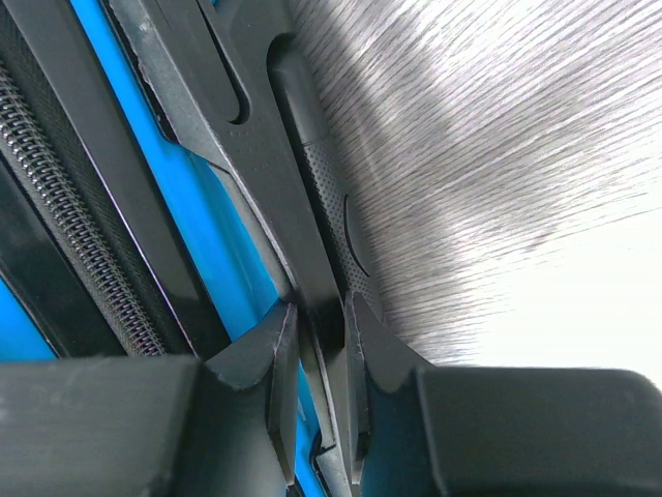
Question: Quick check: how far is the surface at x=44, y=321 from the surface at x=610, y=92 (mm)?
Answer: approximately 163 millimeters

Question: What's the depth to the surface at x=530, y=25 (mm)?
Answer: approximately 122 millimeters

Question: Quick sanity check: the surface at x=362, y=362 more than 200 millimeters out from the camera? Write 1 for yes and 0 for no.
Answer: 0

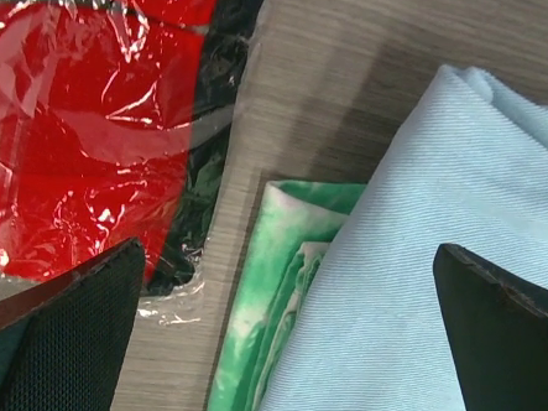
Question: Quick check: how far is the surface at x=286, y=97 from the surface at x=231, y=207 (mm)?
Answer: approximately 59 millimeters

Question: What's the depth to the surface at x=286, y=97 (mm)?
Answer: approximately 226 millimeters

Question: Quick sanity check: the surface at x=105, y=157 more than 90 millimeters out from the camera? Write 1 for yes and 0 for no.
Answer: 1

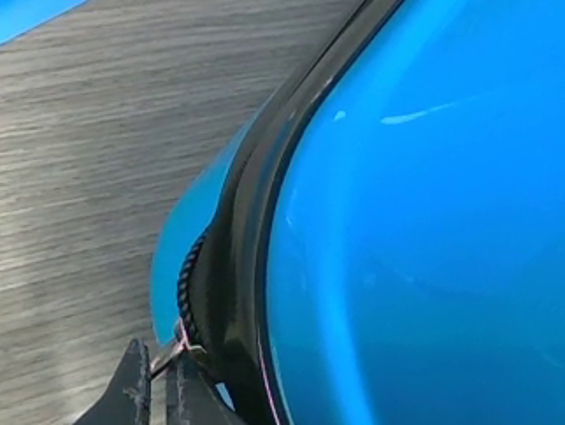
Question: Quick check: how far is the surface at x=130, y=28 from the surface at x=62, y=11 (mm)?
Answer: approximately 26 millimeters

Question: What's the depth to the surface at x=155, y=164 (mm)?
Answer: approximately 252 millimeters

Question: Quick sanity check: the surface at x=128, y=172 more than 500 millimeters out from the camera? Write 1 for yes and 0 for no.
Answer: 0

